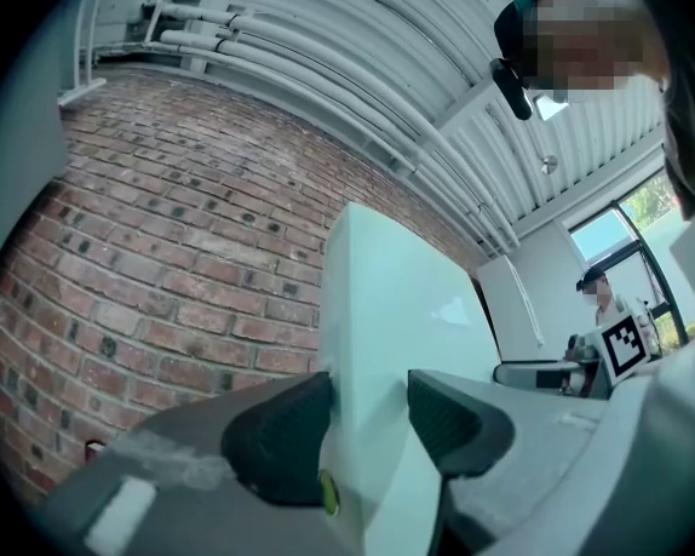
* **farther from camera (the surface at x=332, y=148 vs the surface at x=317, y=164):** the surface at x=332, y=148
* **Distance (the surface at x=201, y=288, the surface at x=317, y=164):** 73.1cm
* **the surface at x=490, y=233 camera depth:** 155.4cm
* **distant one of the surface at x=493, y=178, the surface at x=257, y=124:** the surface at x=493, y=178
